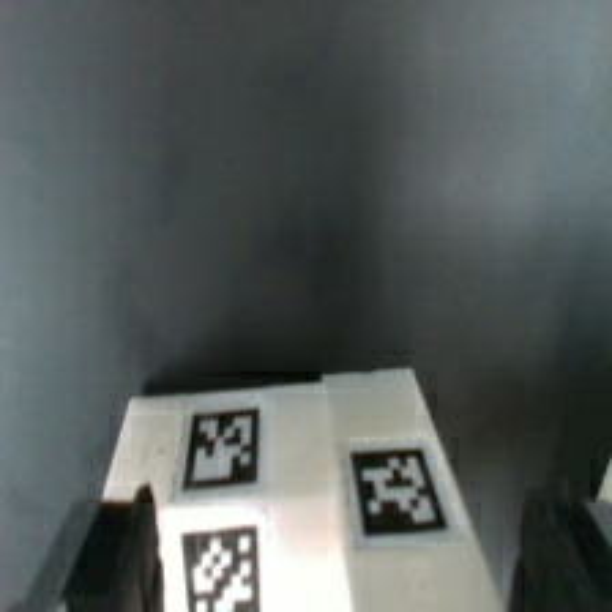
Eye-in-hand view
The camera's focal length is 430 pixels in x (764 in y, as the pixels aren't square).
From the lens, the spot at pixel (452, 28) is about 123 mm away.
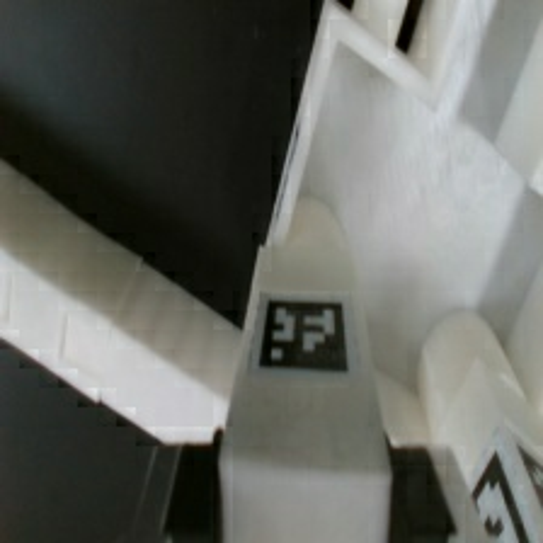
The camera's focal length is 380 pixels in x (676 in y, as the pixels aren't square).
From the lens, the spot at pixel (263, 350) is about 84 mm away.
